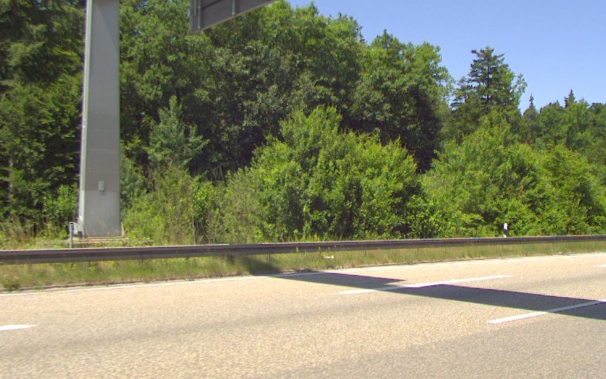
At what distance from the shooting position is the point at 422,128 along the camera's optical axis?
208ft

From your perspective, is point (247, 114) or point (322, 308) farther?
point (247, 114)

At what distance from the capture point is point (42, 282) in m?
13.1

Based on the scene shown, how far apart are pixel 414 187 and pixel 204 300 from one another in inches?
728

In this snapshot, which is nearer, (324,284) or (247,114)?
(324,284)

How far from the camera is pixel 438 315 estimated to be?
935cm

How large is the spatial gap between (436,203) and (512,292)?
15792 mm

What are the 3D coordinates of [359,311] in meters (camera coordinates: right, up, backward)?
(0.89, -1.83, -9.54)

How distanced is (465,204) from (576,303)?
21.2 meters

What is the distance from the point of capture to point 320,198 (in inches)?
954

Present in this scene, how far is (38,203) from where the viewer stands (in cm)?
3874

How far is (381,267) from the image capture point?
18.4 metres

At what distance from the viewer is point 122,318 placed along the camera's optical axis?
29.3 feet

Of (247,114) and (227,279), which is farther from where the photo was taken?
(247,114)

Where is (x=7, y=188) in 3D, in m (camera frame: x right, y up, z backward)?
(-18.12, 0.08, -37.75)

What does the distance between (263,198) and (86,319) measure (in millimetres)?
17304

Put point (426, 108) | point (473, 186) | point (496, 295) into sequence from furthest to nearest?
point (426, 108)
point (473, 186)
point (496, 295)

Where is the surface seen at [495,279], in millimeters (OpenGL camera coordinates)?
(4638, -2088, -14739)

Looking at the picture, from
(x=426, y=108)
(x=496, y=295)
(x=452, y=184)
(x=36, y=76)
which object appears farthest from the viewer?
(x=426, y=108)

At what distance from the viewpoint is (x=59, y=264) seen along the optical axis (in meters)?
14.1

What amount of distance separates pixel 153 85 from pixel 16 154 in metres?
10.4

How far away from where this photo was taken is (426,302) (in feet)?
35.1

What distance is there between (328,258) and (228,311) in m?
8.91
